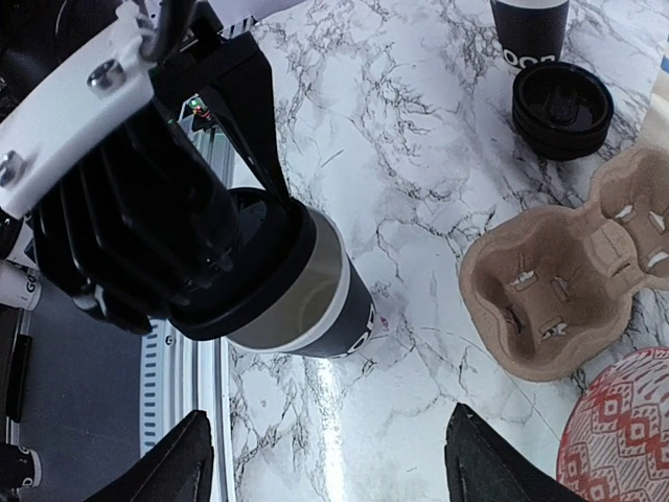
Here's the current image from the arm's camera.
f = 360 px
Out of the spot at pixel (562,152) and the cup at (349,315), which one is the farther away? spot at pixel (562,152)
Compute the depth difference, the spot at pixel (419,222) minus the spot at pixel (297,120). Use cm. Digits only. -11.4
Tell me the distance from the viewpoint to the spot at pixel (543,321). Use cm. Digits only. 22.0
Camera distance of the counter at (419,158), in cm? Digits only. 31.8
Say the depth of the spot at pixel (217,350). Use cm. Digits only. 31.9
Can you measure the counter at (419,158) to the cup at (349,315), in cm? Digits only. 18.0
